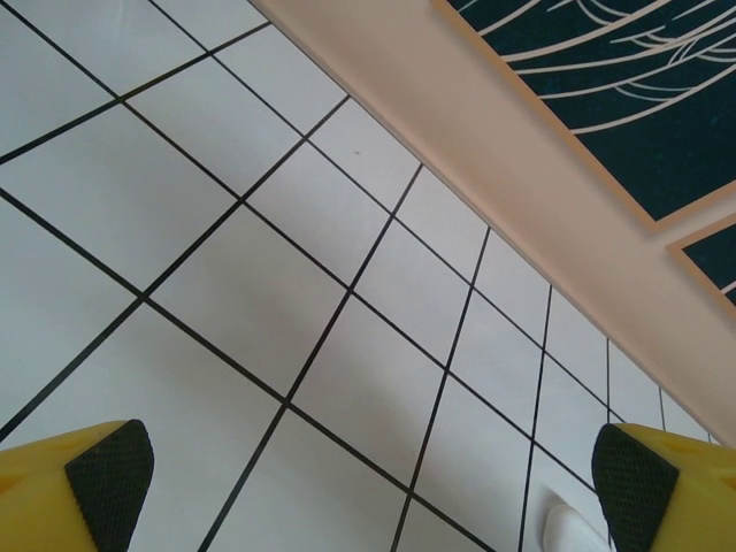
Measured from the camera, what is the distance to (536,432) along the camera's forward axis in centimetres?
38.2

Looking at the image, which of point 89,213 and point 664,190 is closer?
point 89,213

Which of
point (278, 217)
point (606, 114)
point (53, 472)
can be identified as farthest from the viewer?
point (606, 114)

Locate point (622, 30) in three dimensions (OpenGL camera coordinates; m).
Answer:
(0.213, 0.206, -0.374)

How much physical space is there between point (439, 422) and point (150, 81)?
1.042 ft

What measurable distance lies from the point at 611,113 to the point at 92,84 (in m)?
0.422

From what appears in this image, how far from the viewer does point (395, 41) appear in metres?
0.444

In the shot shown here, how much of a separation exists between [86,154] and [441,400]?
0.283 metres

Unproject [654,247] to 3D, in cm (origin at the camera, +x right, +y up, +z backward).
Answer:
(30.9, 3.3, -48.2)

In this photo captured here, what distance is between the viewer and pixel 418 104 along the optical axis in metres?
0.474

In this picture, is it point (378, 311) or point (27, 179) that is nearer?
point (27, 179)

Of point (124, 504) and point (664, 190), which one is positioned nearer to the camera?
point (124, 504)

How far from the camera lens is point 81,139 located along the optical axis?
26.8 cm

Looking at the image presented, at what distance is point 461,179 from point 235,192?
274 mm

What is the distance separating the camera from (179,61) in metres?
0.342

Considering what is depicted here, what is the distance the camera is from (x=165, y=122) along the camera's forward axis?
30.8 centimetres

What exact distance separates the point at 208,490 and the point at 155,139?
0.218 m

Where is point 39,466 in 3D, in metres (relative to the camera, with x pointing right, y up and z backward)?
(-0.051, -0.029, -0.070)

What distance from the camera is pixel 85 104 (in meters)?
0.280

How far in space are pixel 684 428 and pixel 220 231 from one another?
57.4cm

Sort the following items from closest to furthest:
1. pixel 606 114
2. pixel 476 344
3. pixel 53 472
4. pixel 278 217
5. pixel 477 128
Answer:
pixel 53 472 < pixel 278 217 < pixel 476 344 < pixel 606 114 < pixel 477 128

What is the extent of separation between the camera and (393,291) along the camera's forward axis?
0.361 meters

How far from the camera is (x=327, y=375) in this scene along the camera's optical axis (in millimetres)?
291
